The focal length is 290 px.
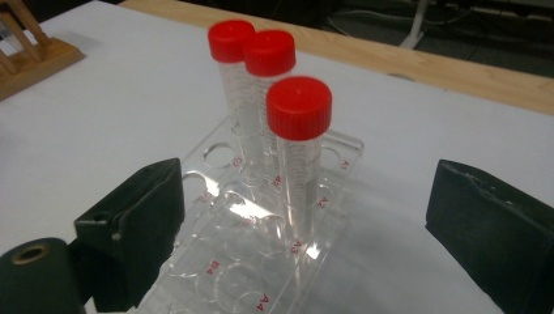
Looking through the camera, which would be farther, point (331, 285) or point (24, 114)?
point (24, 114)

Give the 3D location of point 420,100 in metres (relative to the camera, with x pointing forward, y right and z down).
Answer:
(0.272, 0.138, -0.054)

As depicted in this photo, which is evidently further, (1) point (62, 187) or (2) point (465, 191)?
(1) point (62, 187)

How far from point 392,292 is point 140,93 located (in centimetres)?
30.5

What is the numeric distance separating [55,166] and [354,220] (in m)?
0.259

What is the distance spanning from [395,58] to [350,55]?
0.180 ft

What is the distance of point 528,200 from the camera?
6.6cm

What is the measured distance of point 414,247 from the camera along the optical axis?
0.180 m

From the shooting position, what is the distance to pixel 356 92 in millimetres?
287

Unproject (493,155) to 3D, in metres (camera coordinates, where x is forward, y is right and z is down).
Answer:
(0.222, 0.171, -0.001)

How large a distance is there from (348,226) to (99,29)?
469 mm

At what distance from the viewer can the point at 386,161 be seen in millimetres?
226

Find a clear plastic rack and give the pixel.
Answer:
(261, 262)

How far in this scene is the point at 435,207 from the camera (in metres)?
0.086

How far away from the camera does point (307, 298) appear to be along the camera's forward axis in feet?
0.543

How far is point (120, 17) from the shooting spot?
45.8 cm

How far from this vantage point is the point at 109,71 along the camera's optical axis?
352 mm

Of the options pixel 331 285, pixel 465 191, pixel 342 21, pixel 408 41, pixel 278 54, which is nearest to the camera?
pixel 465 191
